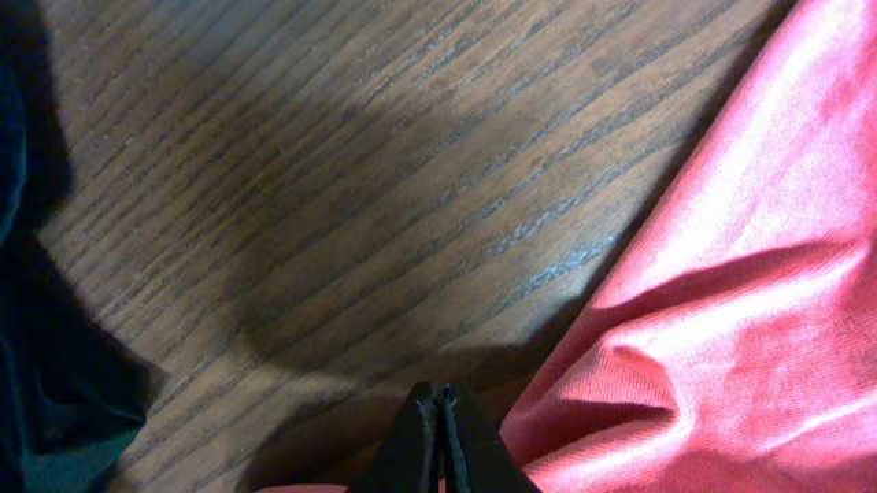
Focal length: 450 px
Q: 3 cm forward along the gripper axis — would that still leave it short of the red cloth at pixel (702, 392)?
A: no
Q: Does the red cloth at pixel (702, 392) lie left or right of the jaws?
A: right
